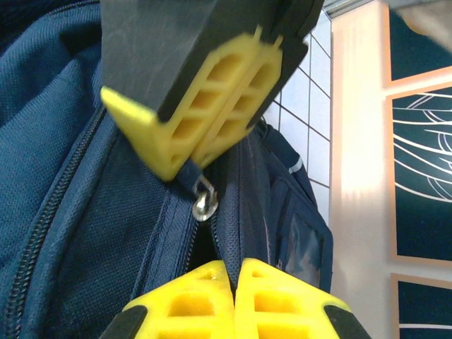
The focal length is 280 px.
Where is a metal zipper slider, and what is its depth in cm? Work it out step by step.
Position in the image: (191, 176)
Opposite edges: (186, 162), (210, 216)
Apparent size = √((210 − 186)² + (216 − 162)²) = 59 px
True size ≈ 2.3 cm
Distance from the camera = focal length × true size ÷ apparent size = 280 × 2.3 ÷ 59 = 10.9 cm
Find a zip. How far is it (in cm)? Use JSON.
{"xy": [22, 278], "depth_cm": 7.8}
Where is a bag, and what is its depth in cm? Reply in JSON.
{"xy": [96, 232], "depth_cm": 9.3}
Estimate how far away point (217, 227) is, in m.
0.097
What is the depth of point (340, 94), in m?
0.634
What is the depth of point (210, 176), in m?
0.116
